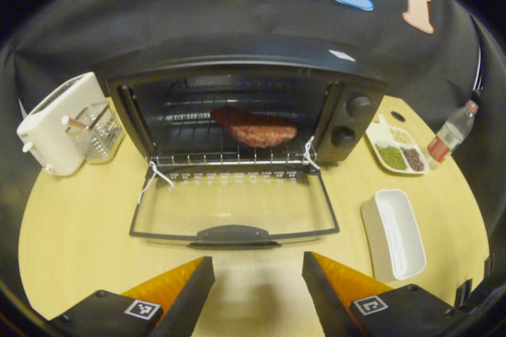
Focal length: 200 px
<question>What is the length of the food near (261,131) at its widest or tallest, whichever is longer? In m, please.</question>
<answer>Around 0.123 metres.</answer>
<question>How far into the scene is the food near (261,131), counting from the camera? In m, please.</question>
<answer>Around 0.282 metres.</answer>
